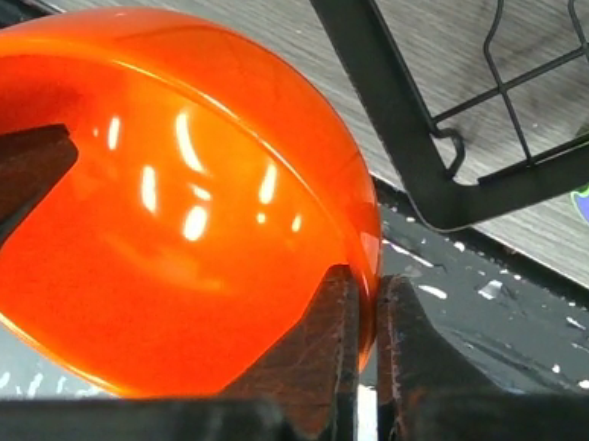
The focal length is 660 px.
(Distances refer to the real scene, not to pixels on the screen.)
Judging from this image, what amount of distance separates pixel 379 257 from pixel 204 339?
0.228 ft

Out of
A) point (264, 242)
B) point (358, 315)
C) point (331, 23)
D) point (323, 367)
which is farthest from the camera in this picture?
point (331, 23)

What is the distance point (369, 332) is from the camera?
0.104 m

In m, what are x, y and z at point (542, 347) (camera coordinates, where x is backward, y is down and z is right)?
(-0.316, 0.064, 0.124)

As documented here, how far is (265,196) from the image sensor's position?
0.570ft

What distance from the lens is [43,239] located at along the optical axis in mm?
187

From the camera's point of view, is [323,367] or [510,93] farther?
[510,93]

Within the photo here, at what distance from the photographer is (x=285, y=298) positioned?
17.7 cm

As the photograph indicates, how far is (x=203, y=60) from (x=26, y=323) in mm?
100

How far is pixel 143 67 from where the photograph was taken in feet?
0.388

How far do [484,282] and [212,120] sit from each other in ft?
0.638

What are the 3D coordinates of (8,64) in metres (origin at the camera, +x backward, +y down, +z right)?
(-0.143, -0.032, -0.058)

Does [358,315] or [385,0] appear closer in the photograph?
[358,315]

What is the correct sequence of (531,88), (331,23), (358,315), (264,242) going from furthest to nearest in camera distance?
1. (531,88)
2. (331,23)
3. (264,242)
4. (358,315)

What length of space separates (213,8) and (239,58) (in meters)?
0.201

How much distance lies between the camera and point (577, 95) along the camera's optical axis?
0.263 metres

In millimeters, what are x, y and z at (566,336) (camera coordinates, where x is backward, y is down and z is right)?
(-309, 57, 134)

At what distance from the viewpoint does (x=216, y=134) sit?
0.170 meters

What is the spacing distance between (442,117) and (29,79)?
17.6cm

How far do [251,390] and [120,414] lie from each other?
5.0cm

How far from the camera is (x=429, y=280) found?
32.7 centimetres

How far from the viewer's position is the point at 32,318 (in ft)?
0.613

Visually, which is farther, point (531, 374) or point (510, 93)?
point (531, 374)
